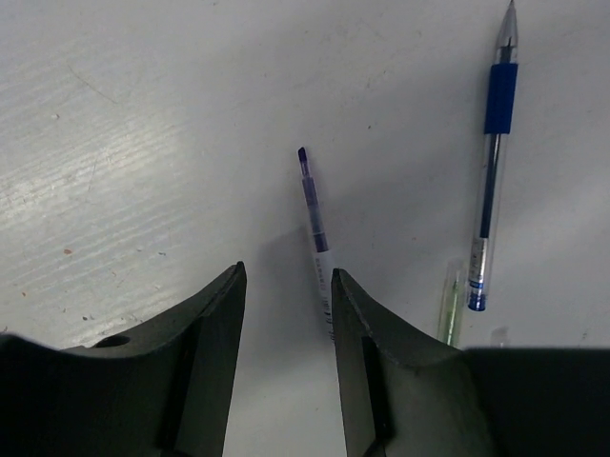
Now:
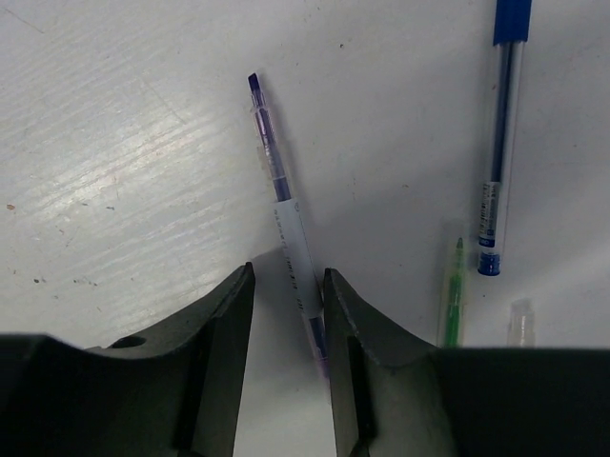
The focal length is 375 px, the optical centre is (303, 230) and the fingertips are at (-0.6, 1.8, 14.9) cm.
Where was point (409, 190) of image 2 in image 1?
[416, 242]
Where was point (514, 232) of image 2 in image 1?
[495, 276]
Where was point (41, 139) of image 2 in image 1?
[104, 193]
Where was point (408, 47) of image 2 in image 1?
[420, 131]
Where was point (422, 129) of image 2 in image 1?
[429, 195]
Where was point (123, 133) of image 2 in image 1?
[180, 190]
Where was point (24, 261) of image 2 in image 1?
[74, 300]
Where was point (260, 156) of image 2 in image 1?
[303, 215]
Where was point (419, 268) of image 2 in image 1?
[423, 303]
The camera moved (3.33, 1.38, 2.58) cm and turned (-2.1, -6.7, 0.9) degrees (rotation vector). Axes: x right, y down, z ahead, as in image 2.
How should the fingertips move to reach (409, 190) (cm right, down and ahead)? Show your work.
In image 1: (416, 242)
Lens distortion: small
With the camera's turn undone = (416, 242) rotated by (2.1, 6.7, -0.9) degrees = (466, 226)
Shift in x = 466 − 409 = 57 px
Pixels from centre = 466 − 303 = 163 px
Depth = (focal length × move right − pixels from centre × move ahead) ÷ shift = (375 × 3.33 − 163 × 2.58) ÷ 57 = (1248.75 − 420.54) ÷ 57 = 828.21 ÷ 57 = 14.5 cm
Right of the camera = (x − centre x) × depth ÷ focal length = (409 − 303) × 14.5 ÷ 375 = 4.1 cm
Down from the camera = (y − centre y) × depth ÷ focal length = (190 − 230) × 14.5 ÷ 375 = -1.5 cm
From the fingertips = (right, down, depth) − fingertips = (4.1, -1.5, 14.5) − (-0.6, 1.8, 14.9) = (4.7, -3.3, -0.4) cm
Would closing now pinch that exact spot? no
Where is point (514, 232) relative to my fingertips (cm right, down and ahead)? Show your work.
In image 1: (495, 276)
Lens distortion: small
With the camera's turn undone = (495, 276) rotated by (2.1, 6.7, -0.9) degrees = (554, 261)
Shift in x = 554 − 514 = 40 px
Pixels from centre = 554 − 303 = 251 px
Depth = (focal length × move right − pixels from centre × move ahead) ÷ shift = (375 × 3.33 − 251 × 2.58) ÷ 40 = (1248.75 − 647.58) ÷ 40 = 601.17 ÷ 40 = 15.0 cm
Right of the camera = (x − centre x) × depth ÷ focal length = (514 − 303) × 15.0 ÷ 375 = 8.4 cm
Down from the camera = (y − centre y) × depth ÷ focal length = (232 − 230) × 15.0 ÷ 375 = 0.1 cm
From the fingertips = (right, down, depth) − fingertips = (8.4, 0.1, 15.0) − (-0.6, 1.8, 14.9) = (9.0, -1.7, 0.1) cm
Would closing now pinch that exact spot? no
